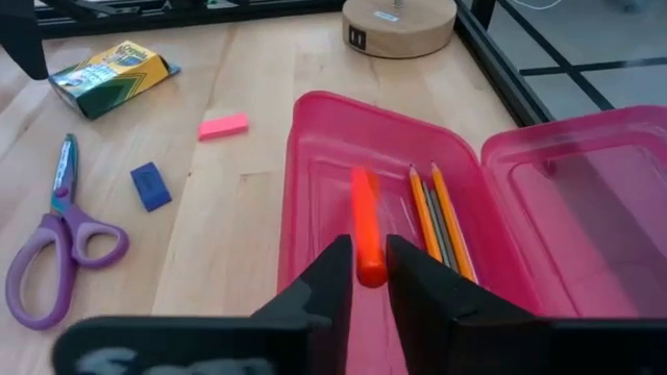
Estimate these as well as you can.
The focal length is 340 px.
- If a perception system reported the pink eraser's side relative to the gripper in the camera view without error, which side would it report, right or left?
- left
- Which sideways error, right or left from the camera's view, does the gripper have when the pink eraser is the reference?
- right
